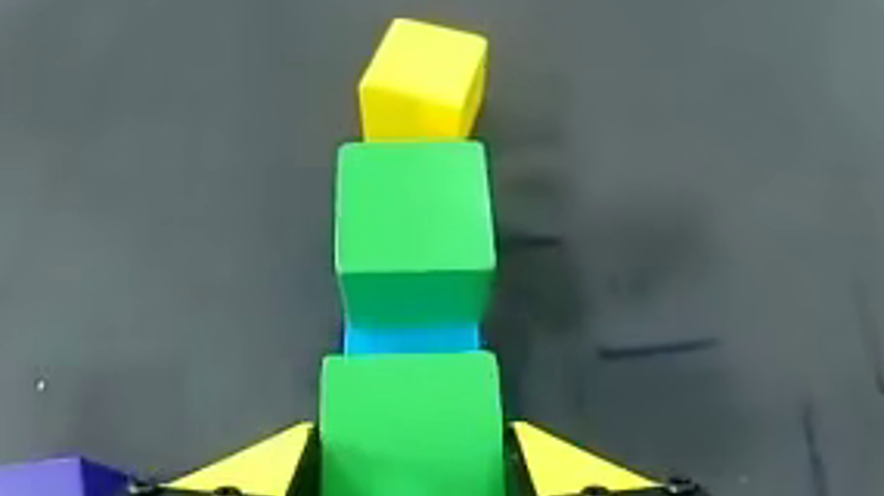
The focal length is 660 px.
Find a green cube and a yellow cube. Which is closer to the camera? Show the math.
Green cube: at (410, 426), depth ≈ 9.6 cm
Yellow cube: at (426, 75), depth ≈ 18.4 cm
Compare the depths: 9.6 < 18.4
Closer: green cube
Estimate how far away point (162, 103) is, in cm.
21.5
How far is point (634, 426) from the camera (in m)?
0.160
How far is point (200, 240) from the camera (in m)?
0.187
